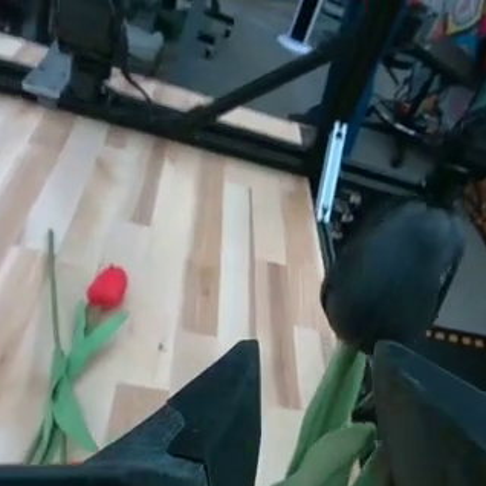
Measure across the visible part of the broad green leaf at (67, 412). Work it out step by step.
Actual size ≈ 5.1 cm
Edges: (58, 389), (82, 448)
Size in pixels = sqrt((82 - 58)^2 + (448 - 389)^2) = 64 px
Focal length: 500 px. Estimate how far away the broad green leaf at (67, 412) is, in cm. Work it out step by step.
Depth = focal length * actual size / size in pixels = 500 * 5.1 / 64 = 39.8 cm
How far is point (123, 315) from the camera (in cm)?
46.6
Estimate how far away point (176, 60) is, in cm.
301.7
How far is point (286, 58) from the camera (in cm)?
374.3
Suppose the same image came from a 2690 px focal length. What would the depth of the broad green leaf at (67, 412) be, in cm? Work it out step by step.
Depth = focal length * actual size / size in pixels = 2690 * 5.1 / 64 = 214.4 cm
